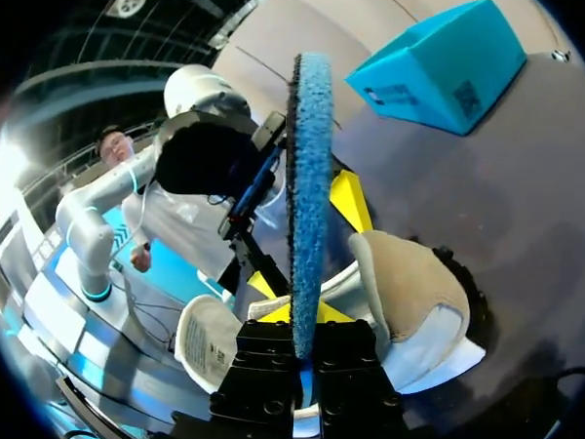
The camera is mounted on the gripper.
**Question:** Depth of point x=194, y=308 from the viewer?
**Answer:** 10.9 cm

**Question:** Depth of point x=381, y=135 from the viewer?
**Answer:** 40.4 cm

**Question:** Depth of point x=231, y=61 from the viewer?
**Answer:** 138.3 cm

